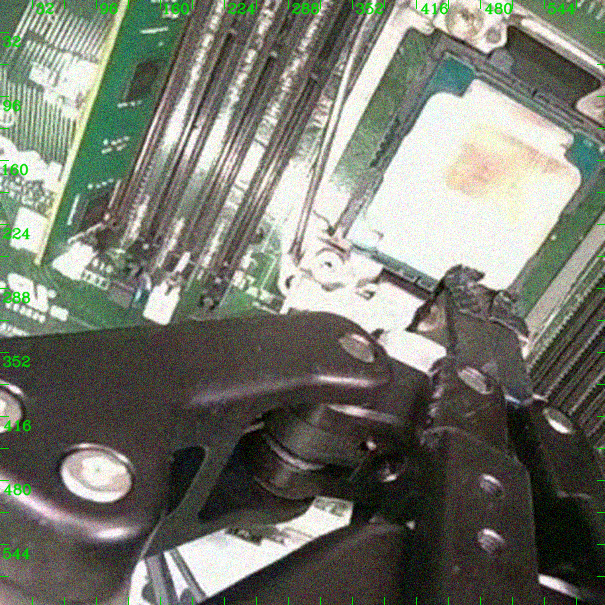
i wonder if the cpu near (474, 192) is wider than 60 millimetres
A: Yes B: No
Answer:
B
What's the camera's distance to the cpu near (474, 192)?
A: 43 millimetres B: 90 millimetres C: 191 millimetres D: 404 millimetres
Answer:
C
